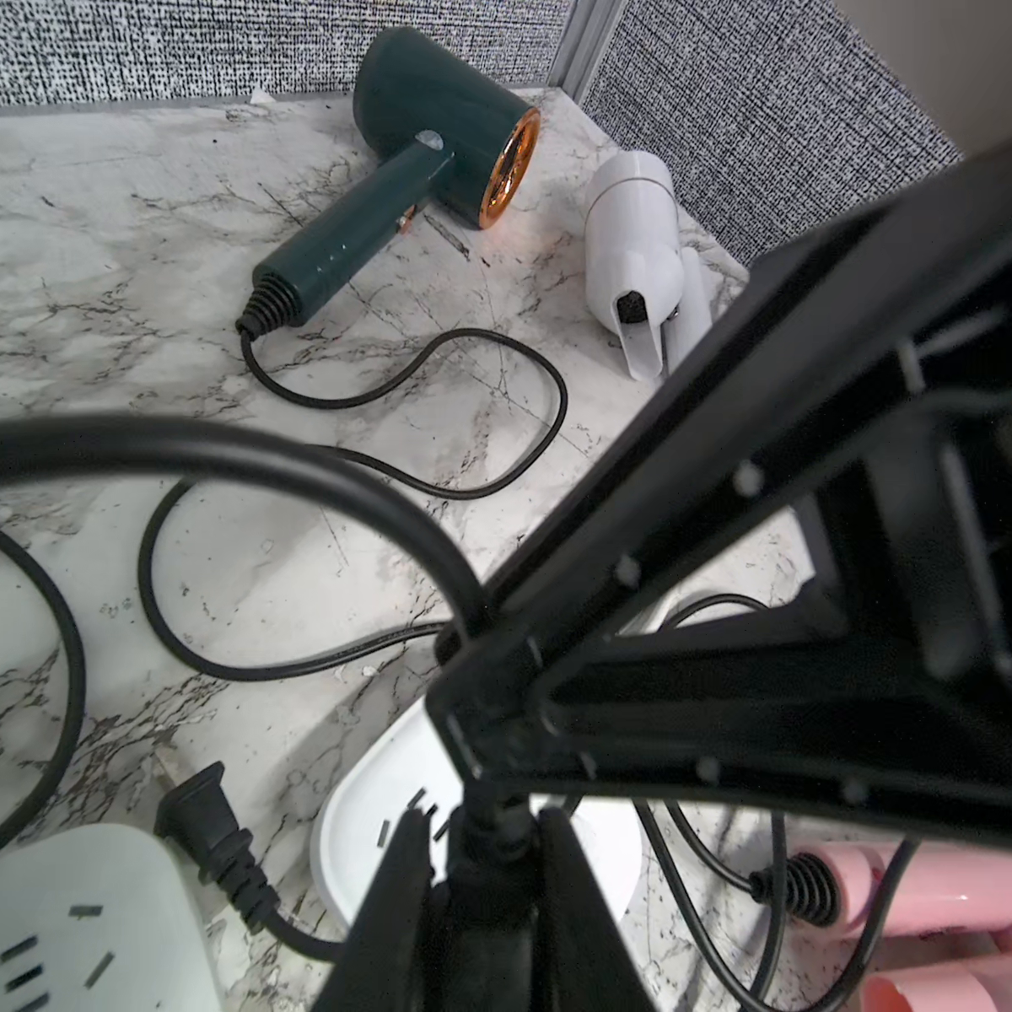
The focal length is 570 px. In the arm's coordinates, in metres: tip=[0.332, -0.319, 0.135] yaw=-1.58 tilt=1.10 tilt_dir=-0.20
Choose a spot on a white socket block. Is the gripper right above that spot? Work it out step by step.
White socket block: pixel (371, 815)
Where the gripper would land: (470, 836)
Gap right in the picture ≈ 0.001 m
Gap up in the picture ≈ 0.014 m
Picture right, in the arm's axes = (cos(yaw), sin(yaw)) = (cos(-1.58), sin(-1.58)) = (-0.009, -1.000)
Picture up, in the arm's axes = (-sin(yaw), cos(yaw)) = (1.000, -0.009)
Move = gap right × picture right + gap up × picture up = 0.001 × (-0.009, -1.000) + 0.014 × (1.000, -0.009) = (0.014, -0.001) m
New position = tip + move = (0.332, -0.319) + (0.014, -0.001) = (0.346, -0.320) m
Distance to move = √(0.014² + (-0.001)²) = 0.014 m
Lined up (within 0.02 m)? 0.014 < 0.02, so yes
